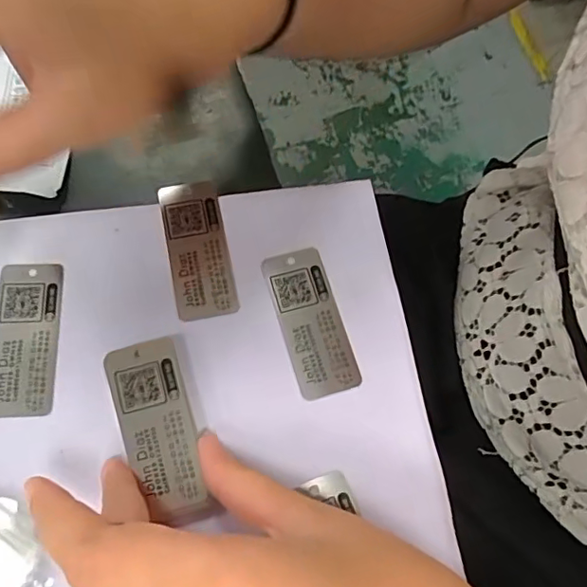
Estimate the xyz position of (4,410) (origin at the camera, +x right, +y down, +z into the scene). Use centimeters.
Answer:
(-12.2, 5.0, 21.9)

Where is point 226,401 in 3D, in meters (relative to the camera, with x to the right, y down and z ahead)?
(-0.030, 0.048, 0.227)

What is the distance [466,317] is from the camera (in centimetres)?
36.9

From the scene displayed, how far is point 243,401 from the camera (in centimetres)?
22.7

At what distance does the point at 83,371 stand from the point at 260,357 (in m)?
0.076

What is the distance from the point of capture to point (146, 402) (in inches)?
8.53

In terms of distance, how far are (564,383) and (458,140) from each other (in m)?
1.006

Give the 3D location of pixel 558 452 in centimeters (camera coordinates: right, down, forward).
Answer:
(15.6, 9.7, 31.4)

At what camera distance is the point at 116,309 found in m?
0.240

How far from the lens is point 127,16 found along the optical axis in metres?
0.171

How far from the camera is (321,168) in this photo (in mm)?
1173

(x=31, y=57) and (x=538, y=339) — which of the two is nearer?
(x=31, y=57)

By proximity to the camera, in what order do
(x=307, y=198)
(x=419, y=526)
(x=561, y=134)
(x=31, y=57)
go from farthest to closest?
1. (x=307, y=198)
2. (x=561, y=134)
3. (x=419, y=526)
4. (x=31, y=57)

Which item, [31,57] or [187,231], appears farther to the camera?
[187,231]

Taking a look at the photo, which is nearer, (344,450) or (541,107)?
(344,450)

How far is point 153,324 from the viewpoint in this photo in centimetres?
23.8

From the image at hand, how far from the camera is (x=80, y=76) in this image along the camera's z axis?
0.169m

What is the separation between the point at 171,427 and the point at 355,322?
0.309ft

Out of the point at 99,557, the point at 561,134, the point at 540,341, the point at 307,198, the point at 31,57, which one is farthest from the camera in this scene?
the point at 540,341

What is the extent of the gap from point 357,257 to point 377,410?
2.89 inches

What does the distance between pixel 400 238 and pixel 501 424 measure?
5.86 inches

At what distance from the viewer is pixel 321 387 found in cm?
23.2

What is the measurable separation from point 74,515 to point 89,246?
13.7 cm
